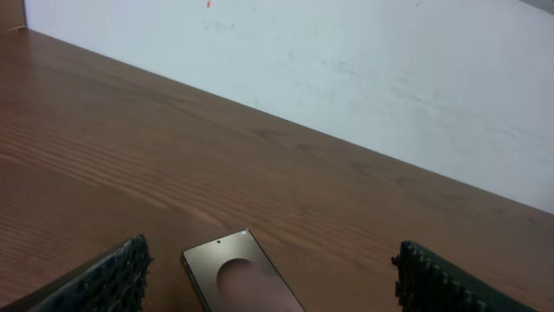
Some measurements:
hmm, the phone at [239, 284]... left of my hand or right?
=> left
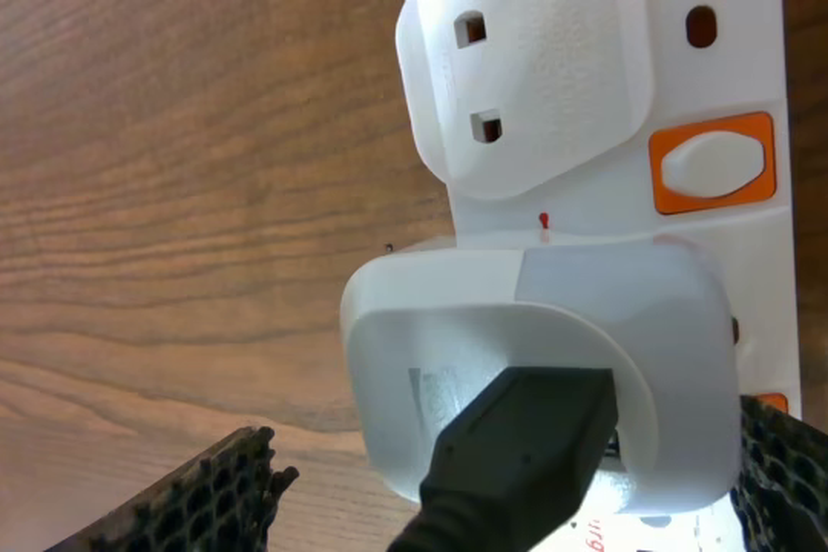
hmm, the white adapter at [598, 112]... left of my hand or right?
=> right
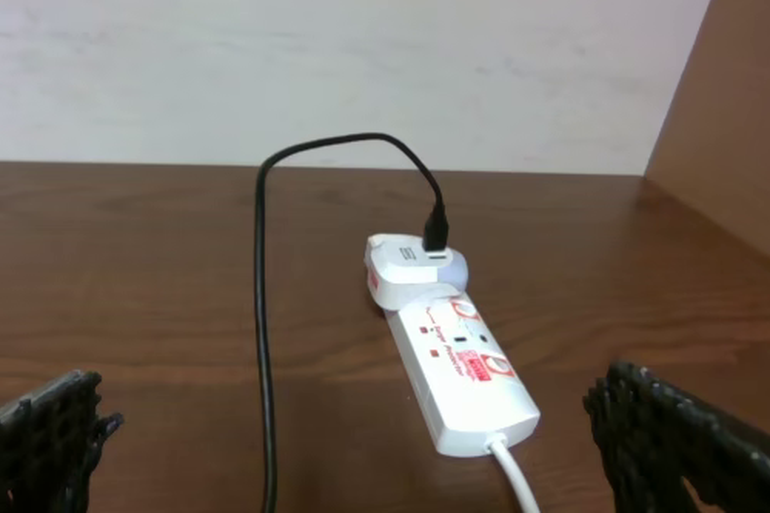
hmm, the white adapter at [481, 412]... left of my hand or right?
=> right
